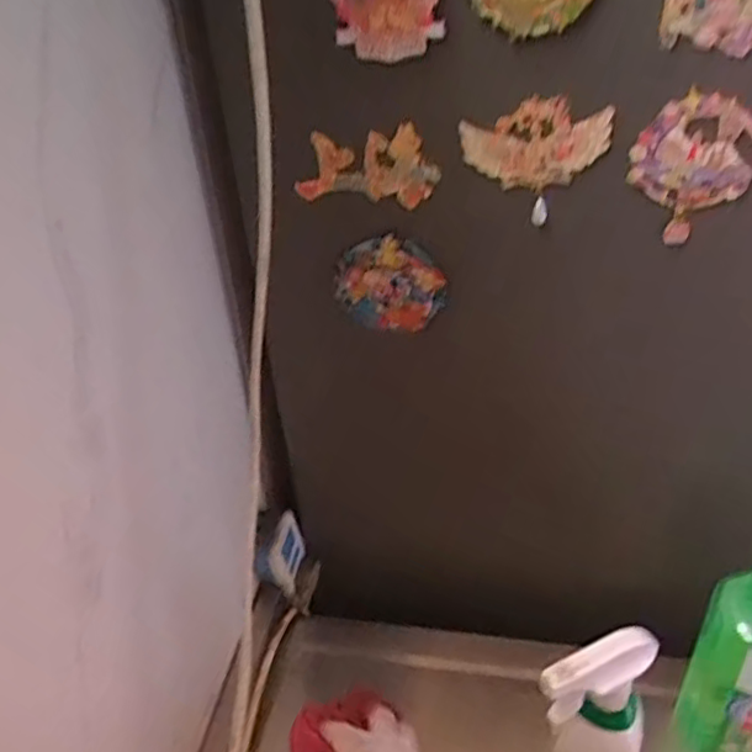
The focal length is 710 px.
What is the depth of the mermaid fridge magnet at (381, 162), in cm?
51.7
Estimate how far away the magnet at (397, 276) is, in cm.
57.5
